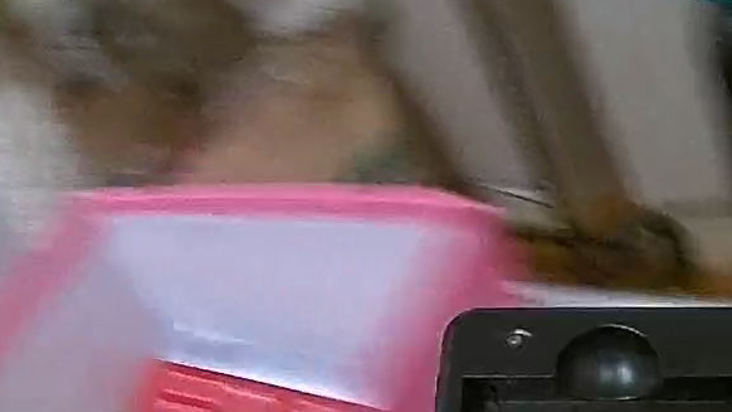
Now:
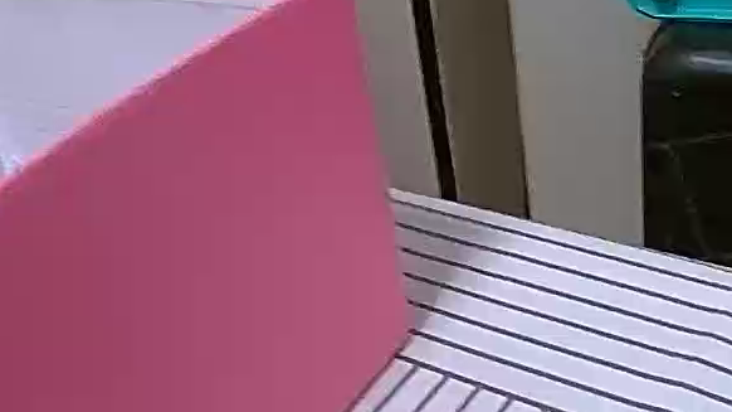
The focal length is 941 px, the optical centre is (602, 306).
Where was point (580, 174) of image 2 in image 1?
[665, 118]
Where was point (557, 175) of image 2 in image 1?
[643, 137]
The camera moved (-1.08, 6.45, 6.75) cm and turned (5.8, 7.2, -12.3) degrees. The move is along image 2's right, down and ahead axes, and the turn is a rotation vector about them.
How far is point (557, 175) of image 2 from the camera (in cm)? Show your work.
Same point in image 1: (643, 137)
Lens distortion: small
With the camera's turn undone = (643, 137) rotated by (-5.8, -7.2, 12.3) degrees = (550, 233)
Shift in y = 233 − 175 = 58 px
Pixels from centre = 233 − 306 = -73 px
Depth = (focal length × move down − pixels from centre × move ahead) / shift = (941 × 6.45 − (-73) × 6.75) / 58 = (6069.45 − (-492.75)) / 58 = 6562.2 / 58 = 113.1 cm
